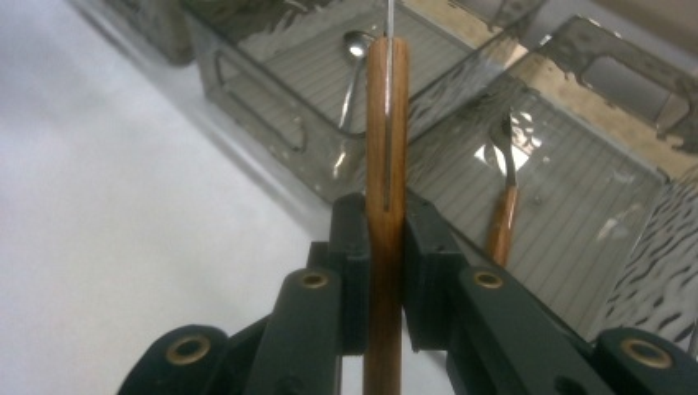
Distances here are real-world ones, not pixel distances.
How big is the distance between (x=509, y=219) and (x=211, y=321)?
0.680 ft

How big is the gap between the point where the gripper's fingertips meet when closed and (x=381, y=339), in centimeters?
3.9

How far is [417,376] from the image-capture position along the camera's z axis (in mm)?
201

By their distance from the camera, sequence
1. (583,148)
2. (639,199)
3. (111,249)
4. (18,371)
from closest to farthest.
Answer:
(18,371), (111,249), (639,199), (583,148)

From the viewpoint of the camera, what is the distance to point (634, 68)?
29.3 cm

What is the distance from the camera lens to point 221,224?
0.23 metres

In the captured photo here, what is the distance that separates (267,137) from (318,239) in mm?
79

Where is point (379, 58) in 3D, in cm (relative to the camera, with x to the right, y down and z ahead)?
(0.8, -3.4, 8.7)

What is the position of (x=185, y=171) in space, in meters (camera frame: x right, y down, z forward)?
(-0.113, -0.018, 0.247)

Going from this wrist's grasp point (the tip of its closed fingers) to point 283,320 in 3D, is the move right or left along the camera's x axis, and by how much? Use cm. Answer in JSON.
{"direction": "left", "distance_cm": 1.9}

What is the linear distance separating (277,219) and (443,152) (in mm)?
131

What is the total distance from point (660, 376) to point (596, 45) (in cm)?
33.8

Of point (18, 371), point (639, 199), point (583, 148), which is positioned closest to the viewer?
point (18, 371)

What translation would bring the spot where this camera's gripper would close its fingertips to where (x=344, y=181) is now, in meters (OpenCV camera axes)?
(-0.011, -0.016, 0.113)

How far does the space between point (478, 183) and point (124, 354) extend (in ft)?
0.83

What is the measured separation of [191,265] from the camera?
8.40 inches

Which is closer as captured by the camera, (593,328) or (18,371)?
(18,371)

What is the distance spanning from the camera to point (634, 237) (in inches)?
10.82

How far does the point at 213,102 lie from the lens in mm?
283

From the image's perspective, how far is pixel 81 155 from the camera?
9.45 inches

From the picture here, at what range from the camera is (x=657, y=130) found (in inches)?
12.06

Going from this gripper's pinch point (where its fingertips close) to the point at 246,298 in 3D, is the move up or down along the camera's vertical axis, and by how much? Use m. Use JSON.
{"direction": "down", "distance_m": 0.053}

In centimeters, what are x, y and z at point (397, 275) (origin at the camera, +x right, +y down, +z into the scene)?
(1.2, 1.9, 8.7)

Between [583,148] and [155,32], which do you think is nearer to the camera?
[155,32]

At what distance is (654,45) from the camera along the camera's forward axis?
0.28m

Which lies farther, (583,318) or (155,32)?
(155,32)

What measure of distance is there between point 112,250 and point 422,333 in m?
0.21
